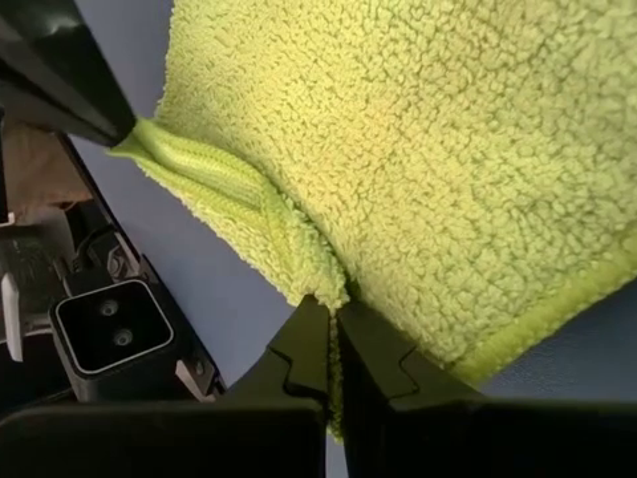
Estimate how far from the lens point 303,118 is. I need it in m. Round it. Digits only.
0.11
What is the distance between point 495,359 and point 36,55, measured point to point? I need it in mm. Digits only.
142
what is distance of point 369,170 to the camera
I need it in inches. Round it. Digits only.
4
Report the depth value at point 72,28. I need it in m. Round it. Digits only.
0.12
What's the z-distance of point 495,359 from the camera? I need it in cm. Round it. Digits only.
8
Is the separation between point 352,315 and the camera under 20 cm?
Yes
